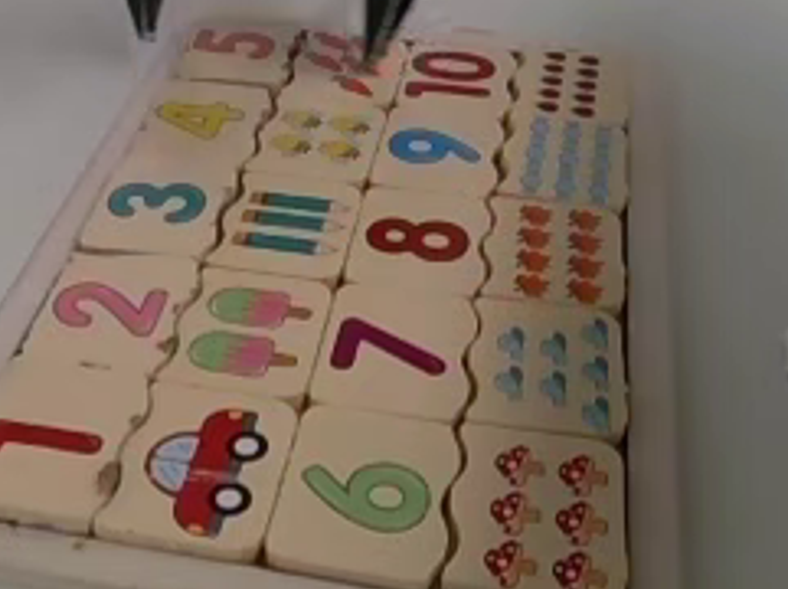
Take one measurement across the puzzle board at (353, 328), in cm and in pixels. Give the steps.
True size ≈ 12.9 cm
Endpoints: (27, 270), (670, 386)
Apparent size = √((670 − 27)² + (386 − 270)²) = 653 px
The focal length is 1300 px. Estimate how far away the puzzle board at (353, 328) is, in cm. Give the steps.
Distance from the camera = focal length × true size ÷ apparent size = 1300 × 12.9 ÷ 653 = 25.7 cm
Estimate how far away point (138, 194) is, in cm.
29.0
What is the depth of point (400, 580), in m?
0.204
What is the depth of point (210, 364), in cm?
24.3
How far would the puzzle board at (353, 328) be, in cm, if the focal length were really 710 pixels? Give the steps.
Distance from the camera = focal length × true size ÷ apparent size = 710 × 12.9 ÷ 653 = 14.0 cm
